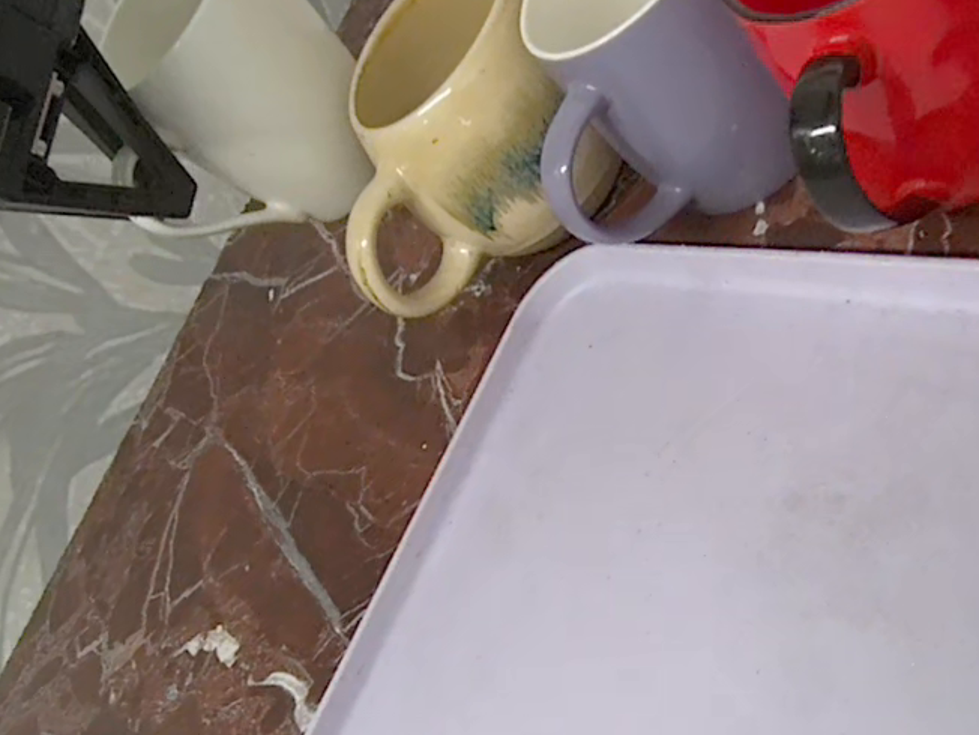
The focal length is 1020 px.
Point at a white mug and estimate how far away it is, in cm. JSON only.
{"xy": [237, 63], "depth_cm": 39.1}
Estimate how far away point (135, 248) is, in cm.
70.6
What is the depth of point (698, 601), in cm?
31.1
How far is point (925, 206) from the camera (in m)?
0.302
